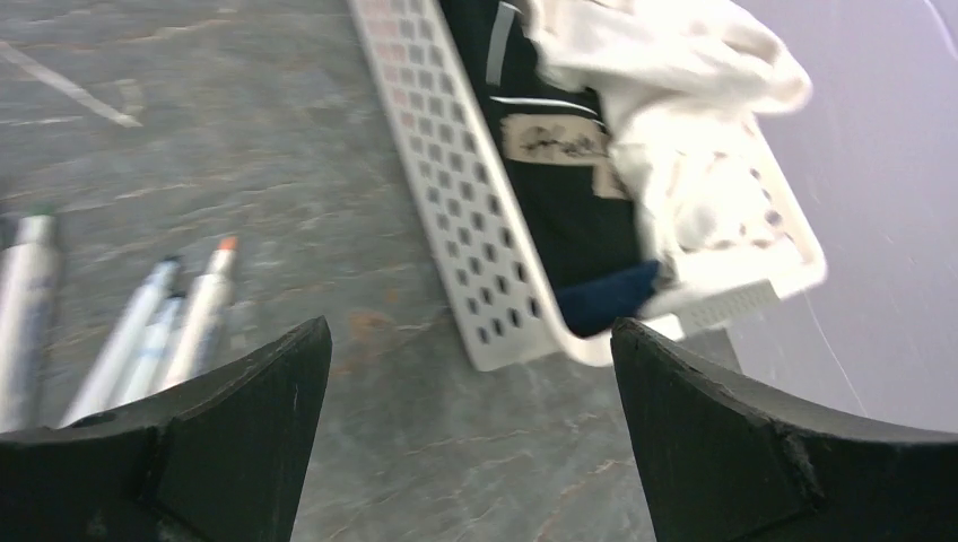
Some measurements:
The z-distance from the camera to the pen at (90, 400) is 16.6 cm.
